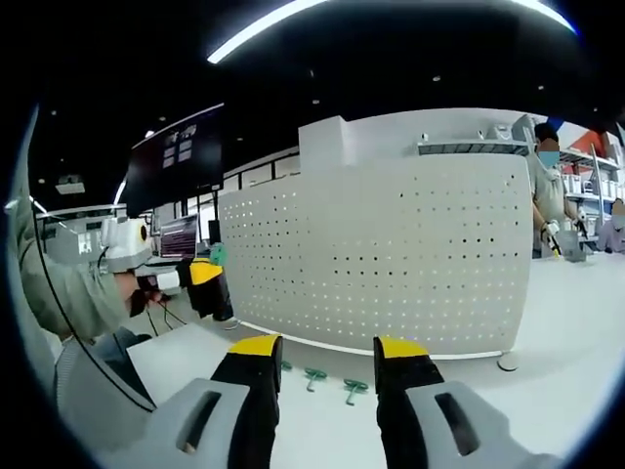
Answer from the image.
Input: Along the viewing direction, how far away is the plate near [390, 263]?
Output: Somewhere near 33.6cm.
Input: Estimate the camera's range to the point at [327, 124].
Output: The point at [327, 124] sits about 270.3cm away.
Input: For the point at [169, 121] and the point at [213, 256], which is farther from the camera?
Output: The point at [169, 121] lies farther out.
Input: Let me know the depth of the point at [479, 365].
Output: I'd estimate 24.3cm.
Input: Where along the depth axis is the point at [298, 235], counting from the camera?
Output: I'd estimate 41.1cm.
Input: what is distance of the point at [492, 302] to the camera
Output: 25.7cm, roughly.
